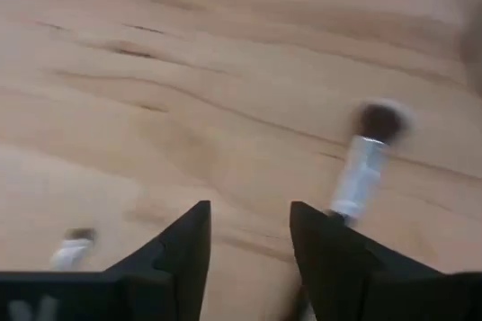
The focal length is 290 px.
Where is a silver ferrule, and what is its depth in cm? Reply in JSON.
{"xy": [359, 180], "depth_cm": 16.4}
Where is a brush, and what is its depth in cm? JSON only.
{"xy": [382, 122], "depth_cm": 17.7}
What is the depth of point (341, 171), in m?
0.166
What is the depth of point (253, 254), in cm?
15.1
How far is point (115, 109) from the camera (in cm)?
18.1
